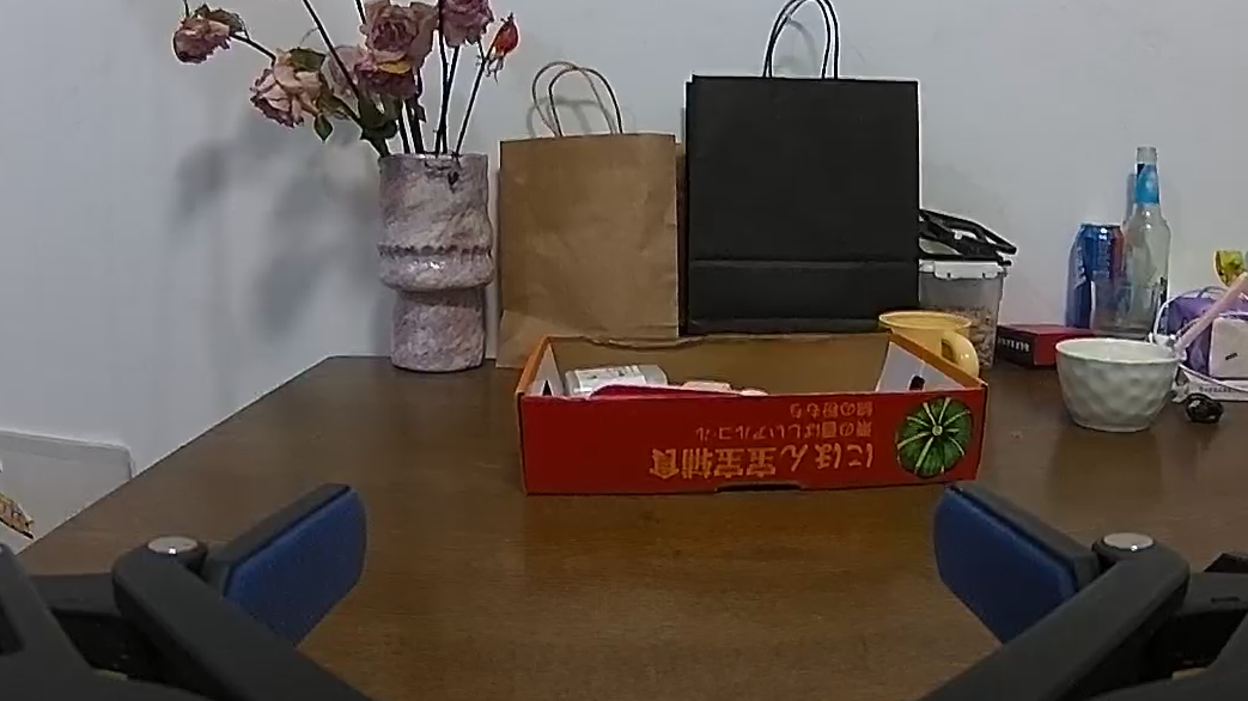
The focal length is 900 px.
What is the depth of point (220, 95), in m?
1.05
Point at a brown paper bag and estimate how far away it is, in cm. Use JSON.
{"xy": [586, 209], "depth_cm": 100.7}
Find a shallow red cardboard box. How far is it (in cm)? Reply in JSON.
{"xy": [852, 409], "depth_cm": 59.5}
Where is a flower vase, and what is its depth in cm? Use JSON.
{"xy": [433, 247], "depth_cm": 94.7}
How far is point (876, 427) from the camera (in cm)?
59.8
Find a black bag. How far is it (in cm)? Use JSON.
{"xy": [799, 171], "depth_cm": 95.3}
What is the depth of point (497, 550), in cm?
50.4
